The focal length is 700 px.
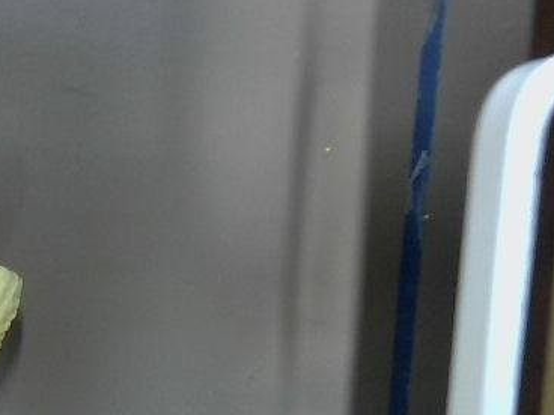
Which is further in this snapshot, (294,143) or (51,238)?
(294,143)

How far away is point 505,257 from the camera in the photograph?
162 millimetres

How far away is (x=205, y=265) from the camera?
0.272 m

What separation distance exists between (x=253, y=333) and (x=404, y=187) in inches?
3.61

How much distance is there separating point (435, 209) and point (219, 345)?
0.114 metres

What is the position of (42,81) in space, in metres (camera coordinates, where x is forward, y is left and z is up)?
(0.249, 0.083, 0.044)

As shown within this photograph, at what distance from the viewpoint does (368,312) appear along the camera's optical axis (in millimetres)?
300

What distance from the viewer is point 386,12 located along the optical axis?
11.89 inches

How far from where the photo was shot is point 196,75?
0.271 metres

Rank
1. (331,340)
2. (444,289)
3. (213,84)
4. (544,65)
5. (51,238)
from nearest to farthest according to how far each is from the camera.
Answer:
(544,65) < (51,238) < (213,84) < (331,340) < (444,289)

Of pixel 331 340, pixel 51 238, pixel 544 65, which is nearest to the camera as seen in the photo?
pixel 544 65

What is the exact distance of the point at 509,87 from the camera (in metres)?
0.166

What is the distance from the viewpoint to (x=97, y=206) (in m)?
0.257

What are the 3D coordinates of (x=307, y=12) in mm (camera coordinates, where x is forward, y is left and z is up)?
(288, -12, 78)

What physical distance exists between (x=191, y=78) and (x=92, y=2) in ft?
0.145

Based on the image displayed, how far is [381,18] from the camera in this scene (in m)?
0.301

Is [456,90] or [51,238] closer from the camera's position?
[51,238]

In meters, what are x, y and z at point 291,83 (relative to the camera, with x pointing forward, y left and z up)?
(0.285, -0.006, 0.050)

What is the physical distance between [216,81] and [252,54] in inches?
0.74

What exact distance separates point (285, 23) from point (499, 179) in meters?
0.147

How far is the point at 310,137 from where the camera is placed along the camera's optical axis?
289 millimetres

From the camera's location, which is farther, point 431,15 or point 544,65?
point 431,15

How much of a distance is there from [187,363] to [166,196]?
66 millimetres
